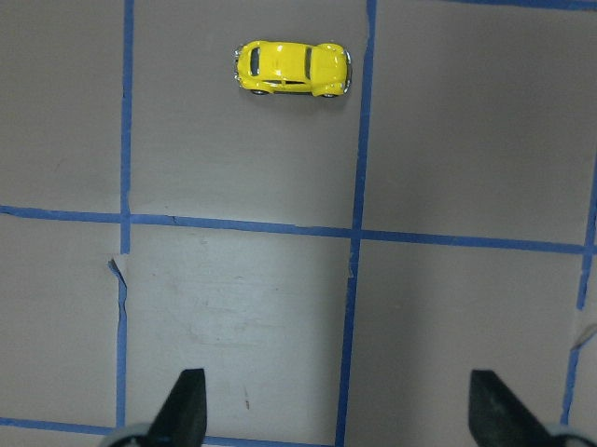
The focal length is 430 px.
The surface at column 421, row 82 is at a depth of 17.1 inches.
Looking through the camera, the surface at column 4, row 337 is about 18.4 inches away.
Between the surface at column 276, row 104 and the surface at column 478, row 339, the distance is 12.8 inches.
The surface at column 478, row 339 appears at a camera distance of 18.1 inches.
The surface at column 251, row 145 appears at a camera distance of 17.5 inches.
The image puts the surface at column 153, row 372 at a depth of 18.5 inches.
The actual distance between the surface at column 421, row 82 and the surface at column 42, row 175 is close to 15.8 inches.
